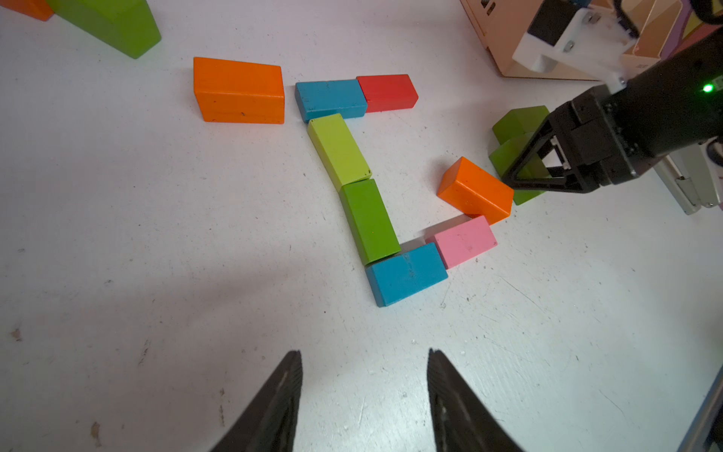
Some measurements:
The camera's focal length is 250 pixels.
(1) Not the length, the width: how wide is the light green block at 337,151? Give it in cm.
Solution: 3.2 centimetres
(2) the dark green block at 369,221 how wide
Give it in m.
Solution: 0.031 metres
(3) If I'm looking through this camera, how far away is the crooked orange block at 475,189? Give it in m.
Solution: 0.221 metres
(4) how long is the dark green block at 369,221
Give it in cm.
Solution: 6.0 centimetres
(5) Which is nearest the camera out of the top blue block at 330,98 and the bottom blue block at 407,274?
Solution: The bottom blue block
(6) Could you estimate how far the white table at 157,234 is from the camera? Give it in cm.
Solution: 16.1 centimetres
